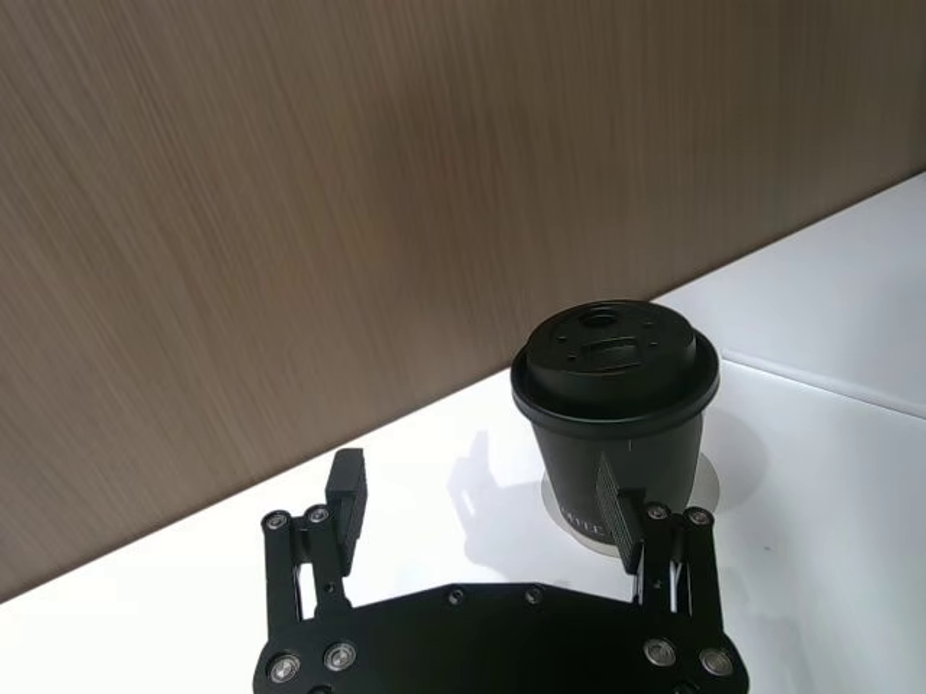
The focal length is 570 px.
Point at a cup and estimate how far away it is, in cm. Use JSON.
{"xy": [615, 379], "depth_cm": 20.5}
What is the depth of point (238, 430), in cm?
36.4
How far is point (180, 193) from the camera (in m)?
0.300
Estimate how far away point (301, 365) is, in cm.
36.7
